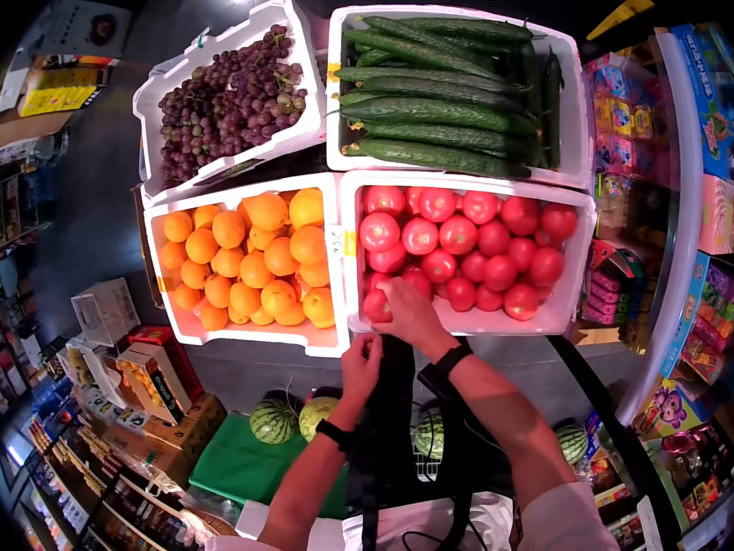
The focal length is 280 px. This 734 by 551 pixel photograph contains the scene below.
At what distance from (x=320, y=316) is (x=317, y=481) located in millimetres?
319

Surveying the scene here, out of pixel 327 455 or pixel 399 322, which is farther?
pixel 399 322

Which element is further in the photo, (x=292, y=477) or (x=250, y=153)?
(x=250, y=153)

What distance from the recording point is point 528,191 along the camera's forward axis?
393mm

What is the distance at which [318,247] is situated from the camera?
0.489m

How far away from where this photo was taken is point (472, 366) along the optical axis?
14.03 inches

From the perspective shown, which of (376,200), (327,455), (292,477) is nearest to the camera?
(292,477)

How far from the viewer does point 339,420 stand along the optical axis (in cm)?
40.9

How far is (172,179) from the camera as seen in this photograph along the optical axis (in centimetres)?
58.4

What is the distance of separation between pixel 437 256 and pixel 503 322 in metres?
0.194

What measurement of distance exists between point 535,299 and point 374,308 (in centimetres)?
31.7

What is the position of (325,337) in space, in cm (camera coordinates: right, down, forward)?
(-9.5, 14.1, 62.6)

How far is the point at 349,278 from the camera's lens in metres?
0.497

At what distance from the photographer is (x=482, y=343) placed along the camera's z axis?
1066 mm

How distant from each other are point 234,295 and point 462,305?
494mm

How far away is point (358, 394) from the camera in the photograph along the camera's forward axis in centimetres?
43.2

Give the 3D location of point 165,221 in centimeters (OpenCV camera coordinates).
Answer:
(-46.8, -13.0, 52.5)

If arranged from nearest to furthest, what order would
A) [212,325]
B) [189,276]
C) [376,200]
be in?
[376,200] → [189,276] → [212,325]

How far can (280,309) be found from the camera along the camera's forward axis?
0.568 metres

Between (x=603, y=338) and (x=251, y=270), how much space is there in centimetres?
83.2

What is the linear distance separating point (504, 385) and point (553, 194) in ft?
1.060

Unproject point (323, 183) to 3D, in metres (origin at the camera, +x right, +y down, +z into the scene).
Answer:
(-0.075, -0.157, 0.460)

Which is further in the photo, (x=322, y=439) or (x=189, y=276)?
(x=189, y=276)
